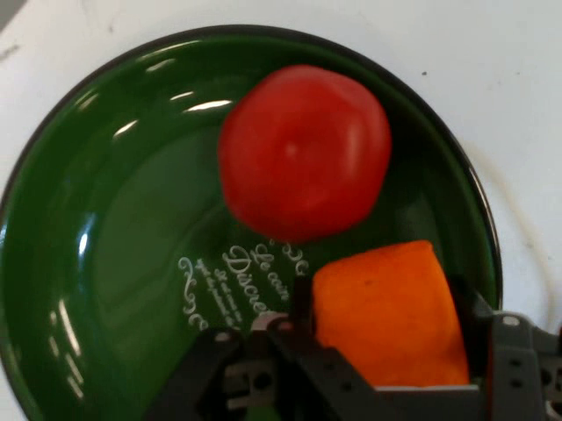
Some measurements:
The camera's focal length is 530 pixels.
Report the point-to-point distance between the point at (67, 225) and the point at (175, 153).
[A] 31 millimeters
[B] 64 millimeters
[C] 130 millimeters
Answer:
[B]
Which one is deeper in the image, the point at (414, 366) or the point at (175, 153)?
[A] the point at (175, 153)
[B] the point at (414, 366)
Answer:
[A]
Estimate the camera's range to the point at (495, 172).
[A] 132 millimeters
[B] 246 millimeters
Answer:
[B]
Kindly provide the distance between the point at (482, 146) and the point at (495, 172).
[A] 54 millimeters
[B] 13 millimeters
[C] 27 millimeters
Answer:
[B]
